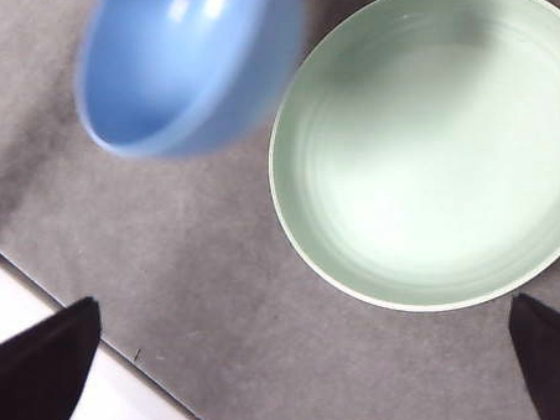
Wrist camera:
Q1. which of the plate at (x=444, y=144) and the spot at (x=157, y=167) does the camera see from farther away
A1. spot at (x=157, y=167)

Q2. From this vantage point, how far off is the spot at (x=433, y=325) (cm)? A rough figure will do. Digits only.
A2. 32

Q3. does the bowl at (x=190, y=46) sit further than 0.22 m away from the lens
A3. yes

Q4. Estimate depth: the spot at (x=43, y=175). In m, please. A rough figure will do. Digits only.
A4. 0.52

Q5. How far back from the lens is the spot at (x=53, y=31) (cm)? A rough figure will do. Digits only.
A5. 57

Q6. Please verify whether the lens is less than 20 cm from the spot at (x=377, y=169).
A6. no

